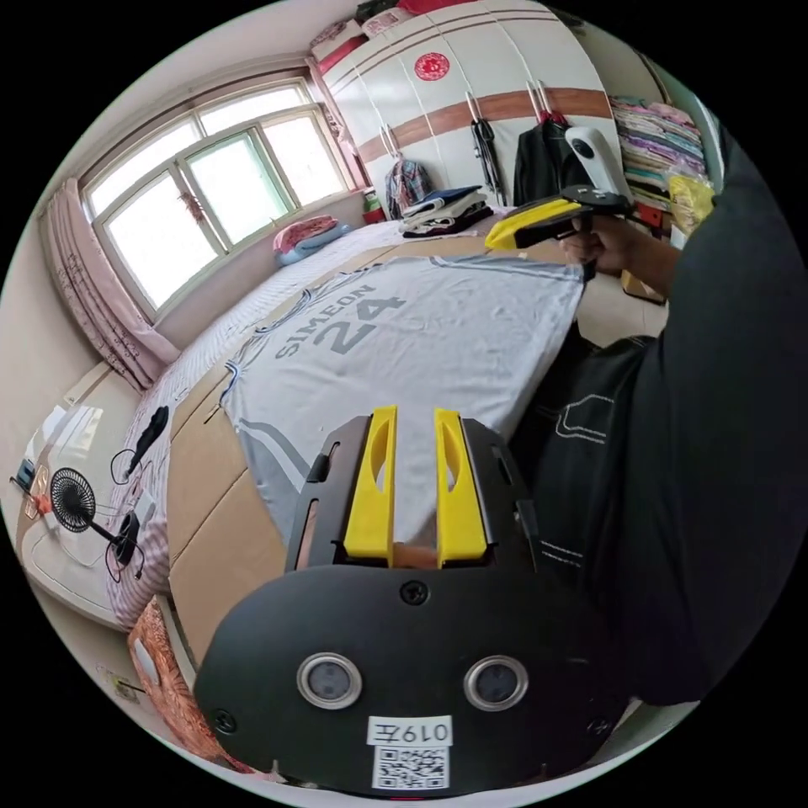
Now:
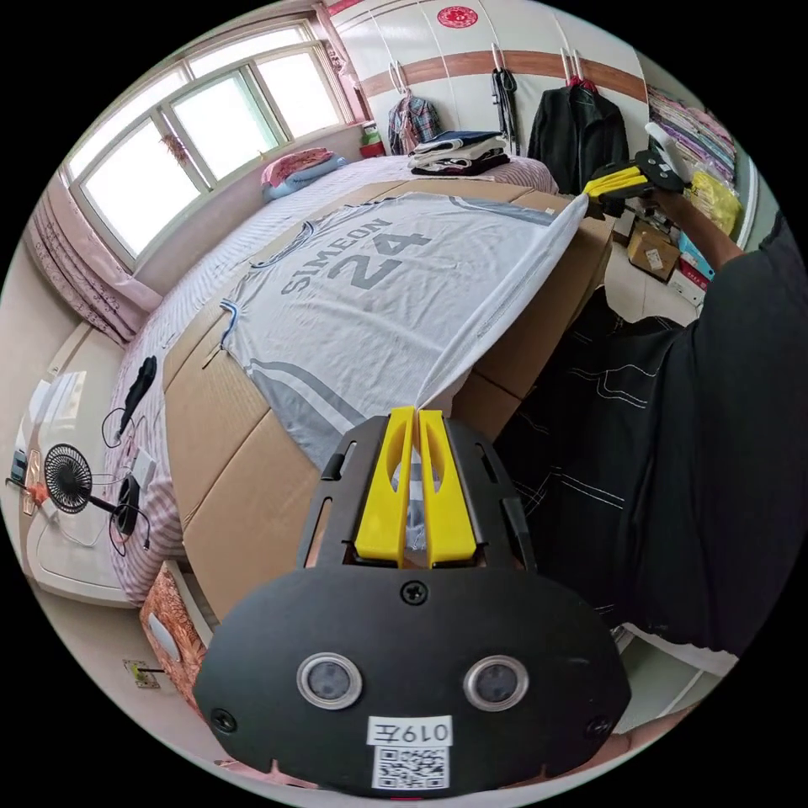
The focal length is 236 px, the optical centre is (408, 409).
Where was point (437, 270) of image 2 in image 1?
[406, 332]
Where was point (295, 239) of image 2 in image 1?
[294, 306]
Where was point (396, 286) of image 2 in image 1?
[368, 350]
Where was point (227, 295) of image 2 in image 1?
[232, 356]
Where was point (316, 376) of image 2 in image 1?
[288, 438]
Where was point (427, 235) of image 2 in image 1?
[403, 297]
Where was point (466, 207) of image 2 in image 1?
[444, 265]
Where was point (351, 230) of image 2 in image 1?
[341, 297]
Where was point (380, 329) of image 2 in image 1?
[348, 393]
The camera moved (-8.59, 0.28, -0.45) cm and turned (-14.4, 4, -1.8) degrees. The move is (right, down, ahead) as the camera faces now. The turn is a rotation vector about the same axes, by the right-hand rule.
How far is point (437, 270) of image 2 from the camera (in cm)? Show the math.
In image 1: (406, 332)
Lens distortion: too large to triangulate
Depth ≈ 42.0 cm
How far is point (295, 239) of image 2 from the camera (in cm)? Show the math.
In image 1: (294, 306)
Lens distortion: too large to triangulate
Depth ≈ 74.6 cm
